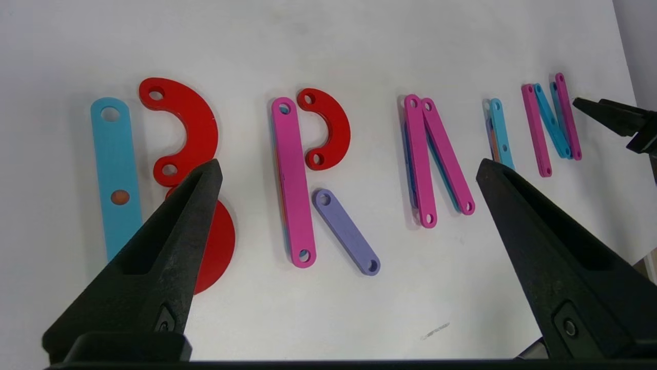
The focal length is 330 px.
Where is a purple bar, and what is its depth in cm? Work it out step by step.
Pixel: (347, 230)
Edges: (316, 189), (376, 274)
Apparent span = sqrt((376 - 316)**2 + (274 - 189)**2) = 104 px
True span ~ 9.0 cm
Depth = focal length * true span / apparent span = 330 * 9.0 / 104 = 28.6 cm
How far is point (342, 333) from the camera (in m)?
0.27
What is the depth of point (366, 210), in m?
0.29
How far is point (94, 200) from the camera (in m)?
0.20
